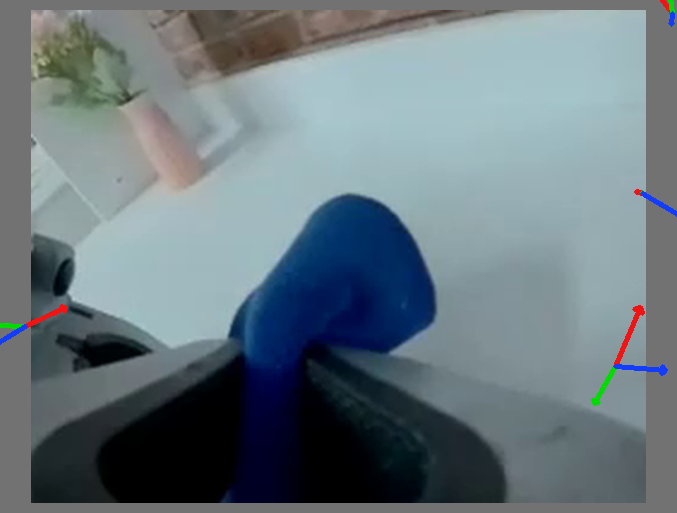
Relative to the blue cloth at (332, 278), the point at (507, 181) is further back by 12.5 centimetres.
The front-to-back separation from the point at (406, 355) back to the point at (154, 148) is 17.6 centimetres.
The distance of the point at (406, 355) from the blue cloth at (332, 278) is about 10.4 centimetres.
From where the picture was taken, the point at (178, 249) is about 33.9 centimetres away.
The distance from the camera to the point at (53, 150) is 36.0 centimetres.
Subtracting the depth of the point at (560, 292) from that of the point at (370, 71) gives 13.4 centimetres.
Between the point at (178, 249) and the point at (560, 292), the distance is 31.2 centimetres.
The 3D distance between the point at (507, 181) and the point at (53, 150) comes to 49.6 centimetres.
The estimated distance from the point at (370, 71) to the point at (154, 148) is 26.5 centimetres.
